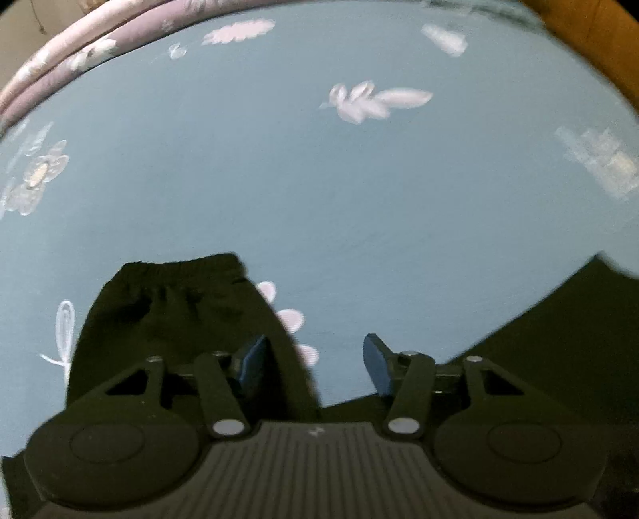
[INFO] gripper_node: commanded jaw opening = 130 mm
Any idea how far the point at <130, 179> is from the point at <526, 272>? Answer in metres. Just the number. 0.389
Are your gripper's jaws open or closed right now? My gripper's jaws are open, with a clear gap between them.
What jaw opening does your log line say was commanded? The log line says a jaw opening of 130 mm was commanded.
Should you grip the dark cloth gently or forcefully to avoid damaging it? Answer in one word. Gently
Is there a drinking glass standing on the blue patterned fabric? No, there isn't.
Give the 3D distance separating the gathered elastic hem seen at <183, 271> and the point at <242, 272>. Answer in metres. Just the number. 0.043
